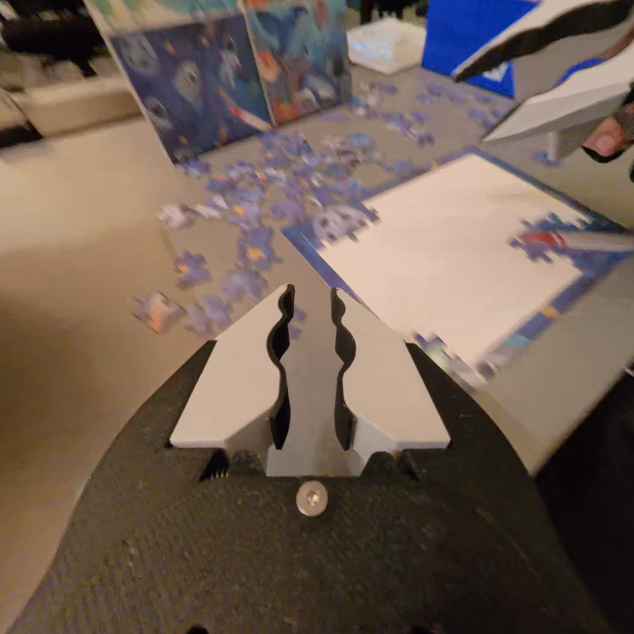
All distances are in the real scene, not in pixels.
The vector from point x=333, y=243 to point x=488, y=429 has a length of 9 inches.
Point x=422, y=518 appears at a camera distance of 2 inches.
Behind point x=488, y=429, at a greater camera distance, sits point x=469, y=275, by 7 inches.
Point x=71, y=46 and point x=333, y=243 differ in depth, and the closer of them is point x=333, y=243.
